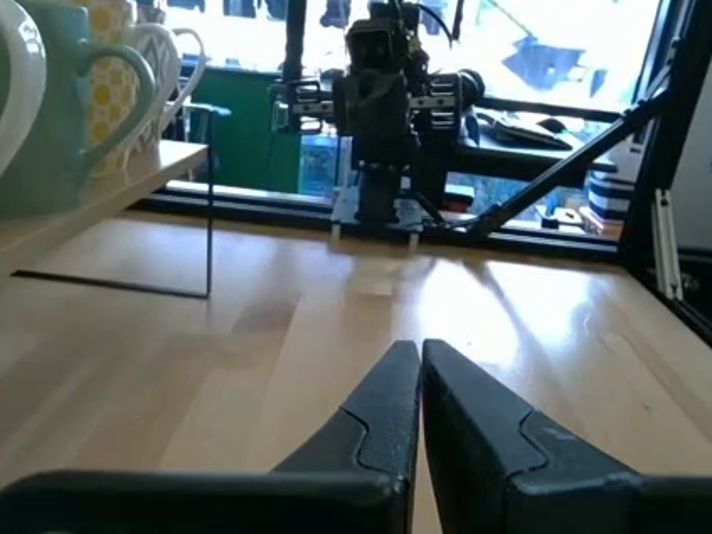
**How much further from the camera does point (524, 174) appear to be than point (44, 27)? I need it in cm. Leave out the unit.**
98.2

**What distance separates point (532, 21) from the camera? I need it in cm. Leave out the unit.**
305.2

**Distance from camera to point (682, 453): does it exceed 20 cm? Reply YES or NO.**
YES

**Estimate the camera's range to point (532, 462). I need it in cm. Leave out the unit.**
6.0

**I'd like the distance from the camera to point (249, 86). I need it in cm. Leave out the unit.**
313.4

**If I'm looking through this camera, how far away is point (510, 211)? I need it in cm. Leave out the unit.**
74.7

